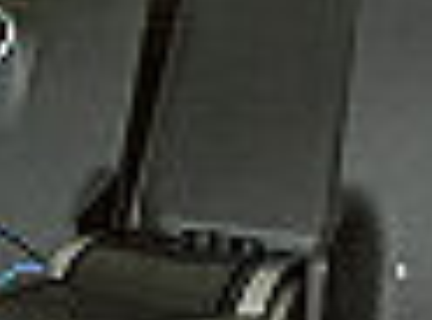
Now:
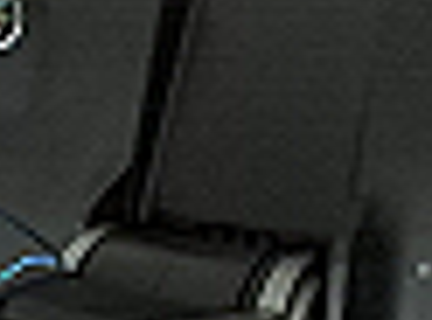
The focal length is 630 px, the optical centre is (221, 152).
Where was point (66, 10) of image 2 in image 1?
[55, 24]
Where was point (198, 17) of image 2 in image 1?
[184, 30]
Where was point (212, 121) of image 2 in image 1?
[197, 131]
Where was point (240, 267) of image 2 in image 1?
[220, 274]
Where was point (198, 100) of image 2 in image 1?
[184, 111]
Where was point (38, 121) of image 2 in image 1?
[27, 133]
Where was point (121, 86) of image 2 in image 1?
[108, 98]
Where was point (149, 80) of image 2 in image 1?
[135, 91]
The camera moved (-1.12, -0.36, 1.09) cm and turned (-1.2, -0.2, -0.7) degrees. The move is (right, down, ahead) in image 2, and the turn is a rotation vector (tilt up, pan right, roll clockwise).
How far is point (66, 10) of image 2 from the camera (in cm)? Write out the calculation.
Match in image 1: (55, 24)
Lens distortion: small
Corrected for the turn = (55, 24) rotated by (1.2, 0.2, 0.7) degrees = (58, 8)
Shift in x = 58 - 66 = -8 px, too small to triangulate
Depth by eye ≈ 59.1 cm
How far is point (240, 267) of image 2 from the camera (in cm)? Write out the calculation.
Match in image 1: (220, 274)
Lens distortion: small
Corrected for the turn = (220, 274) rotated by (1.2, 0.2, 0.7) degrees = (221, 260)
Shift in x = 221 - 240 = -19 px
Pixels from centre = 221 - 221 = 0 px
Depth = (focal length * move right - pixels from centre * move ahead) / shift = (630 * (-1.12) - 0 * 1.09) / (-19) = (-705.6 - 0) / (-19) = -705.6 / (-19) = 37.1 cm
